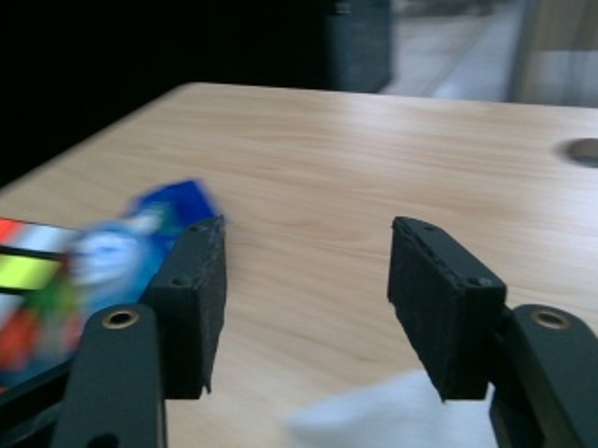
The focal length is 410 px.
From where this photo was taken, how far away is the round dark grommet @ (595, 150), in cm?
~35.0 centimetres.

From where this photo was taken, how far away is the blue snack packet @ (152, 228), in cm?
~31.1 centimetres.

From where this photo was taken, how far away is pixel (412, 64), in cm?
~236.1 centimetres.

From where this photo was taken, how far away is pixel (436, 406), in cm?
~20.2 centimetres.

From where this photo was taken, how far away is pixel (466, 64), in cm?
~224.3 centimetres.

